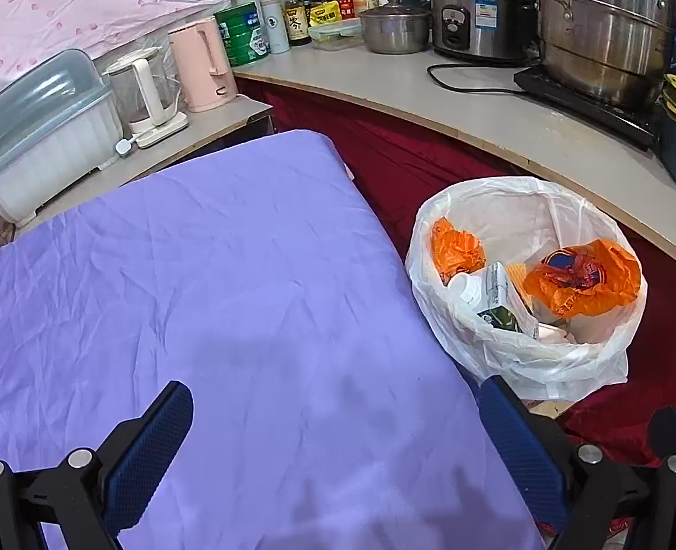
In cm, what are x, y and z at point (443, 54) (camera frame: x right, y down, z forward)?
(26.6, -55.1, 74.9)

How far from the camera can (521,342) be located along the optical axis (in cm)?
24.2

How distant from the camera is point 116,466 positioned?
6.3 cm

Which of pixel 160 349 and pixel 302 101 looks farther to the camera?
pixel 302 101

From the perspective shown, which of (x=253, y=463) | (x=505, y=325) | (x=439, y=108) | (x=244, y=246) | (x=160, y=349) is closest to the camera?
(x=253, y=463)

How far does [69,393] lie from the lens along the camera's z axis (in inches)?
11.04

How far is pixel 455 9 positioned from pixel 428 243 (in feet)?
2.044

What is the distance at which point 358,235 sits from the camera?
1.290ft

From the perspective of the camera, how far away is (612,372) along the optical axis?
24.5 cm

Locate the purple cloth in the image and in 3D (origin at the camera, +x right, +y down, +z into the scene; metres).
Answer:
(227, 294), at (-0.113, 0.020, 0.354)

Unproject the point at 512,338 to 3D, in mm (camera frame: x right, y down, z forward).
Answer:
(131, 47, 245)

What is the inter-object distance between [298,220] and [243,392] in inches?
8.61

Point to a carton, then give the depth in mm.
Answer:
(504, 300), 274 mm

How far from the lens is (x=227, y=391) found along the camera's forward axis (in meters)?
0.281

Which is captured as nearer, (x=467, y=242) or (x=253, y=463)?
(x=253, y=463)

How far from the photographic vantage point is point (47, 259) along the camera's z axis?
436mm

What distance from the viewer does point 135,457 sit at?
6.9 centimetres

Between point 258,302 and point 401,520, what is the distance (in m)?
0.234

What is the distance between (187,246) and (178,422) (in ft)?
1.161
